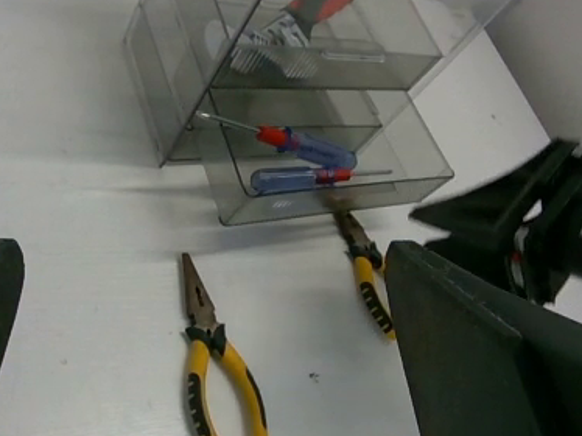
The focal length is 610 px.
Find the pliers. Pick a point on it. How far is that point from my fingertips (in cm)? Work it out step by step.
Where the fingertips would meet: pixel (202, 251), depth: about 14.9 cm
Pliers: pixel (363, 249), depth: about 59.4 cm
Forward = object depth - fingertip depth = 59.4 - 14.9 = 44.5 cm
Right of the fingertips: about 13.9 cm
Down from the fingertips: about 4.7 cm
Distance = sqrt(forward^2 + right^2 + down^2) = sqrt(44.5^2 + 13.9^2 + 4.7^2) = 46.9 cm
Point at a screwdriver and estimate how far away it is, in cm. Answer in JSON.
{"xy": [310, 148], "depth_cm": 56.4}
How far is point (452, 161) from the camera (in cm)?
75.1
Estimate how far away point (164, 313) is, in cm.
47.9
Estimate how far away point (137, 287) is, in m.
0.48
